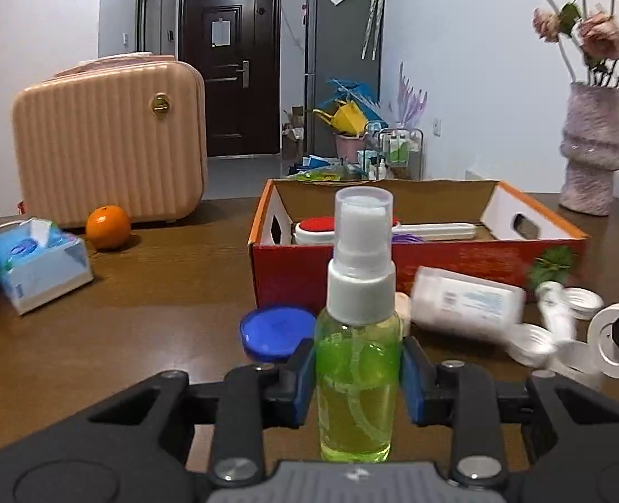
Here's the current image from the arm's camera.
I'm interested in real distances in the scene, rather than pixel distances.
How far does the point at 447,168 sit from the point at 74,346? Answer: 1782 mm
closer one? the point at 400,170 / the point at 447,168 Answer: the point at 447,168
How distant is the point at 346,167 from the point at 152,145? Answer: 2349 mm
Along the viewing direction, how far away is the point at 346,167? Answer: 2799 mm
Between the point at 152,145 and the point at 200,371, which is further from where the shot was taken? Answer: the point at 152,145
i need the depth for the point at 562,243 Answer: 345 mm
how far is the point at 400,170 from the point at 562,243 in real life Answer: 1884 mm
